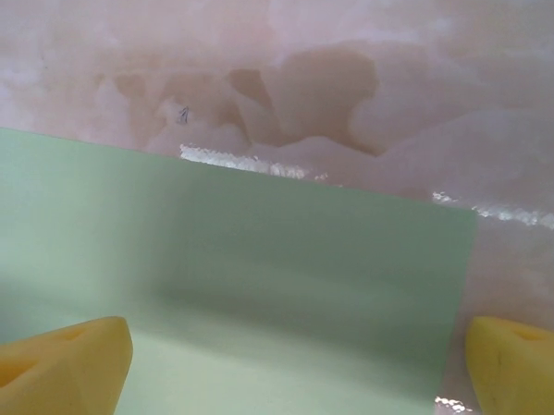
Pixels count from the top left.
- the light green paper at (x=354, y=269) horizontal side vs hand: right
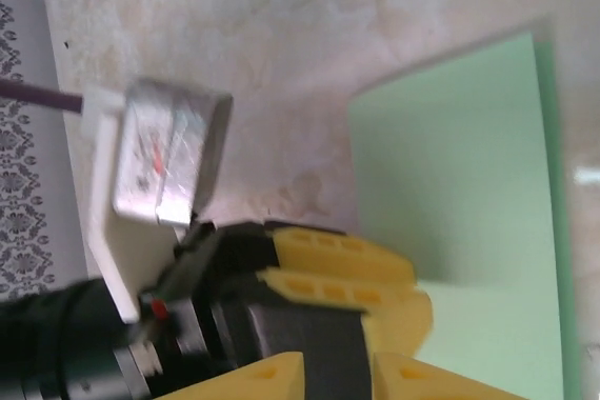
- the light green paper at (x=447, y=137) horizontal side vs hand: right
